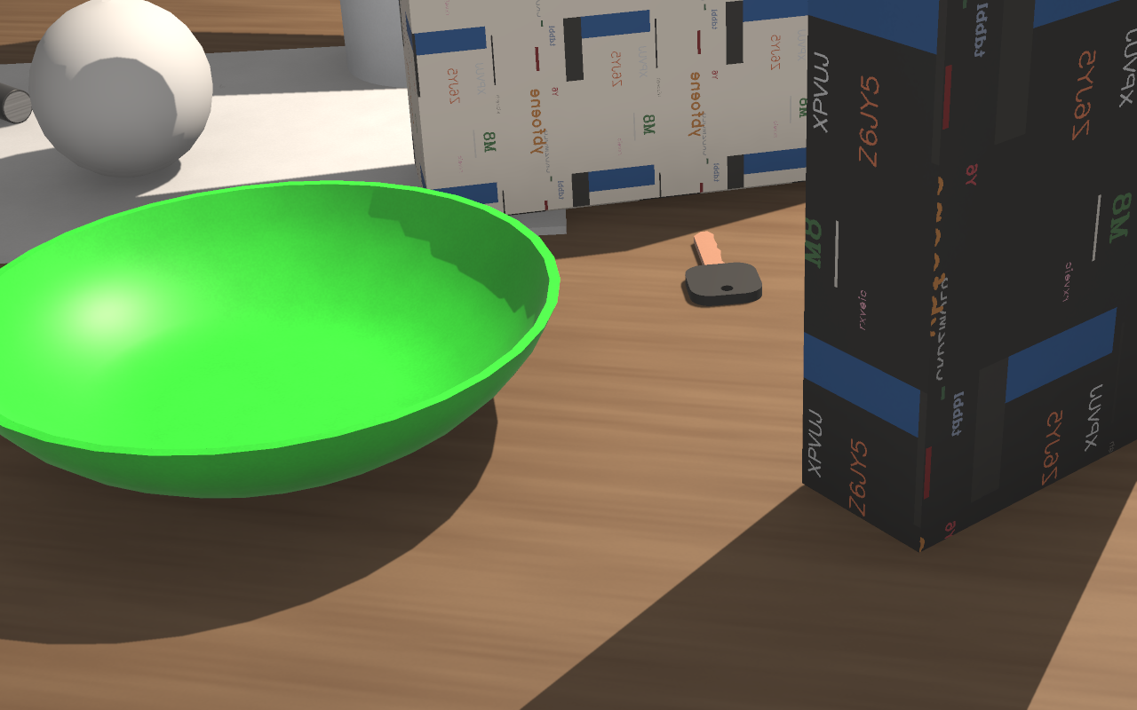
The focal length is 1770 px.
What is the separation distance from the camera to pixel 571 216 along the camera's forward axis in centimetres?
62.4

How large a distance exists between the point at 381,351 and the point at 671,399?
0.299 ft

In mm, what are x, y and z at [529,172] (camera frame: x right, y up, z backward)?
(-13, 63, -613)

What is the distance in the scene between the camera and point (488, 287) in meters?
0.53

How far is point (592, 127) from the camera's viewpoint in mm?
609

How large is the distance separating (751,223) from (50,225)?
0.820 ft

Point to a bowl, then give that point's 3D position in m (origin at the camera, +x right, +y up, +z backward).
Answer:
(266, 335), at (-0.093, 0.006, -0.545)

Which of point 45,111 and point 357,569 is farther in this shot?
point 45,111

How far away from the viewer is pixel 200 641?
41.5cm

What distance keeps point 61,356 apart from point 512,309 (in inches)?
5.21

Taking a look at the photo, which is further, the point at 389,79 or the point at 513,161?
the point at 389,79

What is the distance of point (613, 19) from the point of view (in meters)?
0.59

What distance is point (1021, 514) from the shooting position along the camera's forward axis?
0.44 m

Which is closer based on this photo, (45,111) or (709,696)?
(709,696)

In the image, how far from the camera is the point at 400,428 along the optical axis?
431 millimetres

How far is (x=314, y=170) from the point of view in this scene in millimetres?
667

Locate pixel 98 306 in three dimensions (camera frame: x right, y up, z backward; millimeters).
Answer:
(-142, 15, -534)

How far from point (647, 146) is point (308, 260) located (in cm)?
13.1
